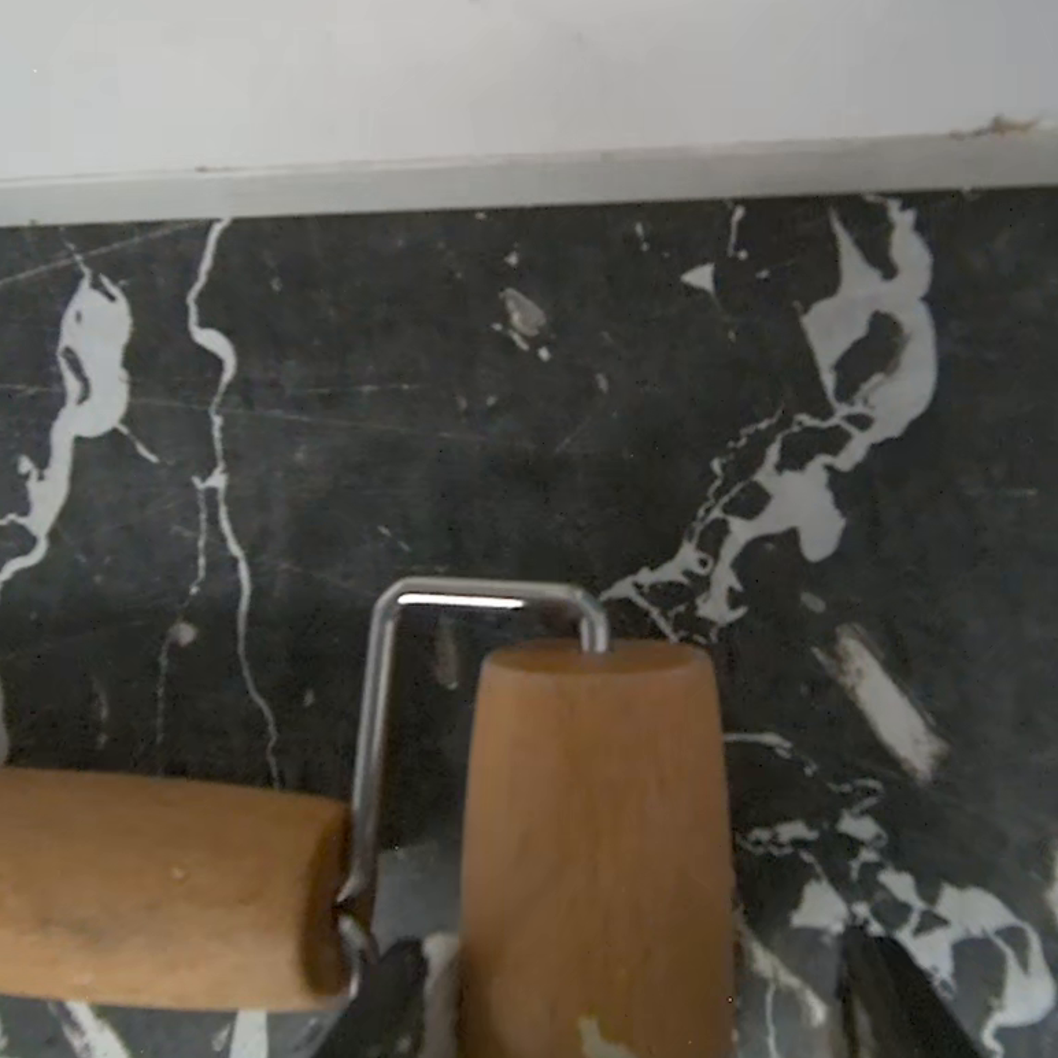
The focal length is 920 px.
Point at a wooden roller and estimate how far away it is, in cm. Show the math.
Location: (610, 1050)
Edge pixels: (461, 956), (732, 956)
Size in pixels = 732 − 461 = 271 px
Physical size ≈ 2.7 cm
Distance from the camera = focal length × physical size ÷ size in pixels = 920 × 2.7 ÷ 271 = 9.2 cm
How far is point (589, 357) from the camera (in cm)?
12.4
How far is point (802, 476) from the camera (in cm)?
12.0
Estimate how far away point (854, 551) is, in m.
0.119
